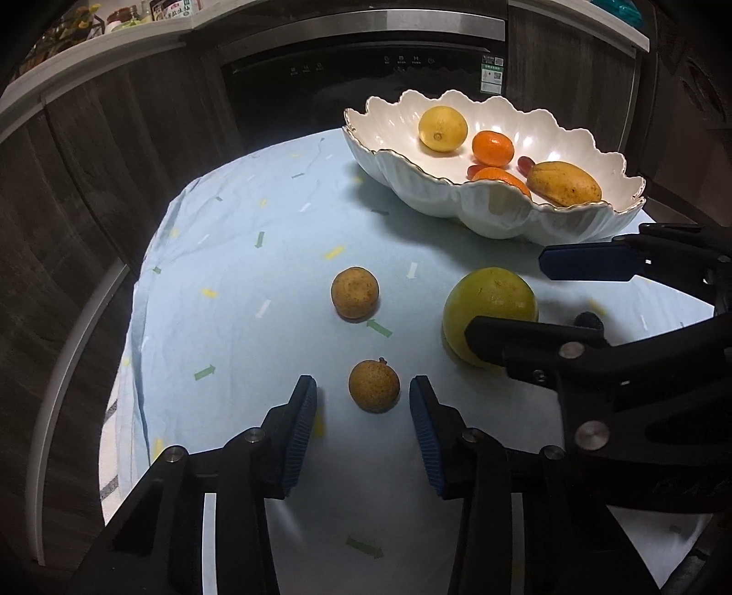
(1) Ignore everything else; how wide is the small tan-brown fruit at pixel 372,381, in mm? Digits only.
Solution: 21
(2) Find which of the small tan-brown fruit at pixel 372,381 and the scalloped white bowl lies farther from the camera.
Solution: scalloped white bowl
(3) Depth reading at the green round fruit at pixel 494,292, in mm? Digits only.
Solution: 108
